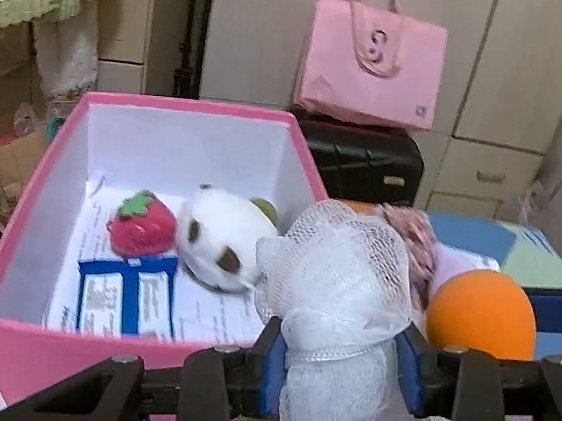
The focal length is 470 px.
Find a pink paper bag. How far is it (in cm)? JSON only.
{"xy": [372, 65], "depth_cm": 101.0}
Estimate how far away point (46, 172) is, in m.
0.28
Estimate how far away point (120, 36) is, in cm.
108.9
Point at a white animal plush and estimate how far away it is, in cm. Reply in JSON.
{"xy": [222, 226], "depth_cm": 34.1}
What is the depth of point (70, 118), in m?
0.33
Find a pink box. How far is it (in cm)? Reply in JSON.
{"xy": [166, 147], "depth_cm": 42.8}
